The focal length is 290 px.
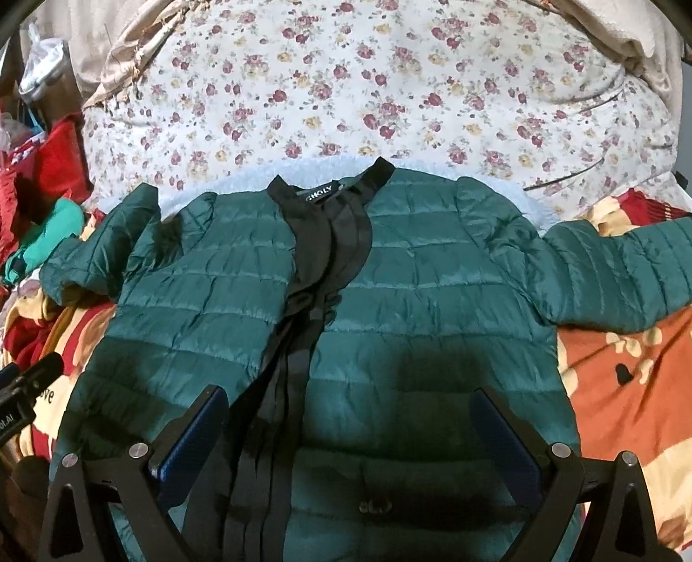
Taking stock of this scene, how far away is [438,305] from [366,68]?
40.3 cm

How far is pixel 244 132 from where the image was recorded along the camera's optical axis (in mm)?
436

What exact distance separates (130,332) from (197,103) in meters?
0.472

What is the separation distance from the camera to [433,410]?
6.53 inches

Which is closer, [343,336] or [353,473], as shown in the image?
[353,473]

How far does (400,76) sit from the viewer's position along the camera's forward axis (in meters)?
0.380

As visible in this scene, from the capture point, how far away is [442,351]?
0.656ft

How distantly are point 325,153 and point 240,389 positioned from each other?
14.76 inches

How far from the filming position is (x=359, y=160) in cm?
39.8

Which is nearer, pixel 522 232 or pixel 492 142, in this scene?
pixel 522 232

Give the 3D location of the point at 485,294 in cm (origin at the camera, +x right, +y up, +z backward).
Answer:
(11.9, -1.0, -22.4)

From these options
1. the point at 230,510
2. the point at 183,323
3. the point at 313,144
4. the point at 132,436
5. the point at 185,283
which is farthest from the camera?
the point at 313,144

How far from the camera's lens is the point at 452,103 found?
1.278ft

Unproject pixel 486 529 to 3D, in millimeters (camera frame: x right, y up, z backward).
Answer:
(85, -144, -106)

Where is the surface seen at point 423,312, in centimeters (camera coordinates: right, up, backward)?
(6.4, -2.6, -23.0)

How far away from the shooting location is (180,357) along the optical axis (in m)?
0.210

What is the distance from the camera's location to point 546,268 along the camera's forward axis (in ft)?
0.696

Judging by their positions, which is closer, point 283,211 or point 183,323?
point 183,323

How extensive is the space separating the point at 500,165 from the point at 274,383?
1.455ft

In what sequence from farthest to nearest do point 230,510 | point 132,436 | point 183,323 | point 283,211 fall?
point 283,211 > point 183,323 > point 132,436 > point 230,510

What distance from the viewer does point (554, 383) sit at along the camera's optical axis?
0.540 ft

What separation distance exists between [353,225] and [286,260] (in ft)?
0.270

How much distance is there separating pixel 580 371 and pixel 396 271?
8.25 inches
